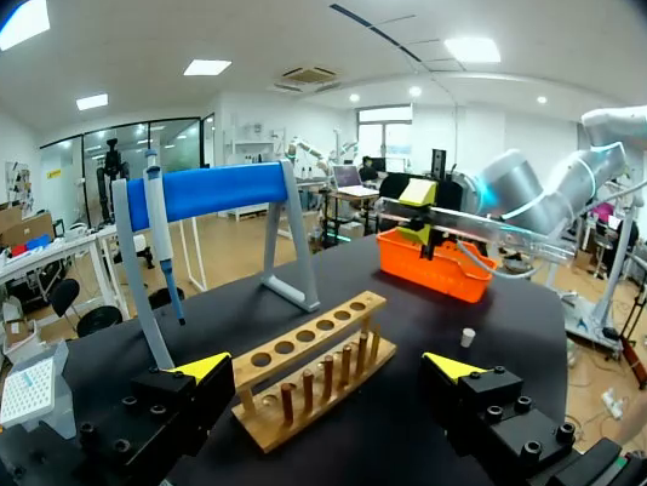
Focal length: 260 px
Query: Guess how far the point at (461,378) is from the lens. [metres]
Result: Close to 0.064 m.
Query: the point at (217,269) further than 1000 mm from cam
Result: yep
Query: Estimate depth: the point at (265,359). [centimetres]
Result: I'd estimate 24.7 cm.
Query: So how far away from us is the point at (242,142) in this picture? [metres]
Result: Depth: 4.398 m.
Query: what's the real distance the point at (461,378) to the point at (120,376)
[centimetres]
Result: Just about 43.4 cm.
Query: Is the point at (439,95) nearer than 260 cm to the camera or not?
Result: nope
